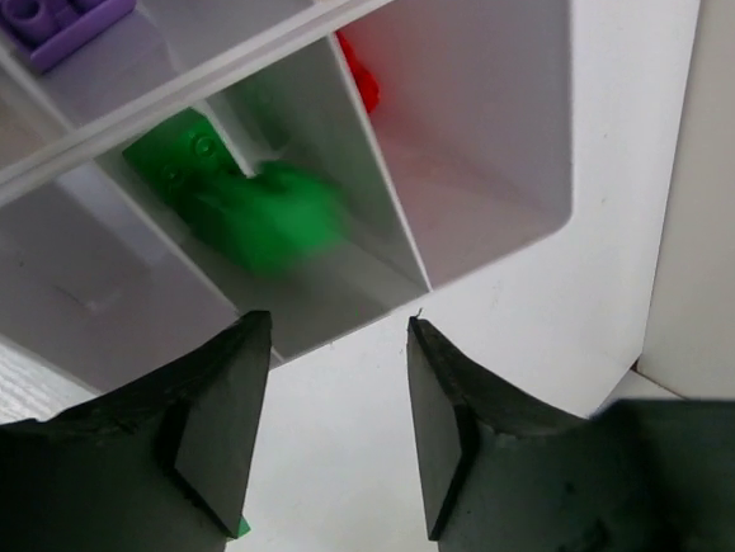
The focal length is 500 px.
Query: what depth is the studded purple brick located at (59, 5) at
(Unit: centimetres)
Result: It's about 11.9cm away.
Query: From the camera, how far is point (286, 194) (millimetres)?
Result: Roughly 168mm from the viewpoint.
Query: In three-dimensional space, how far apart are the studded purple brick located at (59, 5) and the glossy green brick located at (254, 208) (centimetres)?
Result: About 7.6cm, straight-line.
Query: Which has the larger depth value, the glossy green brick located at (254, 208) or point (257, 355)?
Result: The farther one is the glossy green brick located at (254, 208).
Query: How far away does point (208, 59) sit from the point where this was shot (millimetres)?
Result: About 95mm.
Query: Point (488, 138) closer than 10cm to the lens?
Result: No
